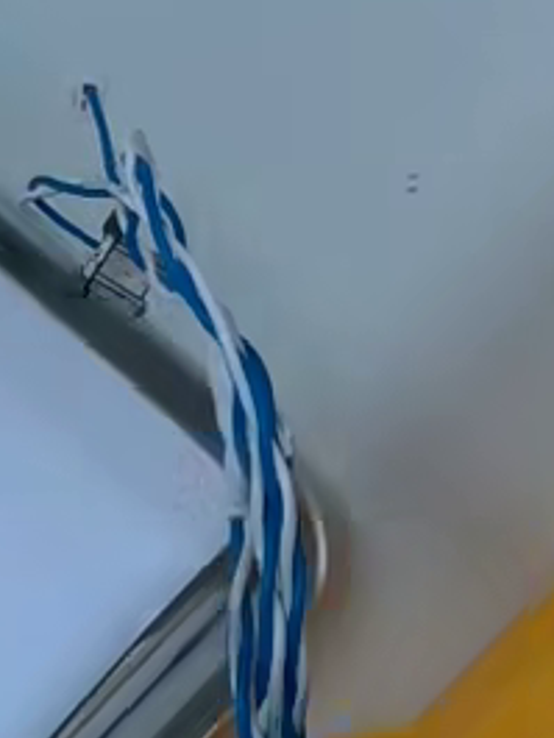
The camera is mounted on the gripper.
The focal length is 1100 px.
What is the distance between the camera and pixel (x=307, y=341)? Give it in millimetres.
291 millimetres

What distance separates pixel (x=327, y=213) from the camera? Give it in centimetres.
28.4 centimetres

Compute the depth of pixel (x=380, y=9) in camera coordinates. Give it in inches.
10.8 inches

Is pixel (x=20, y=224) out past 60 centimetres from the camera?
No

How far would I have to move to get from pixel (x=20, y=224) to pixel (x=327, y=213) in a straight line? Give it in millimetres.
80 millimetres

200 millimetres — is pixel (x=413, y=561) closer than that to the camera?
No

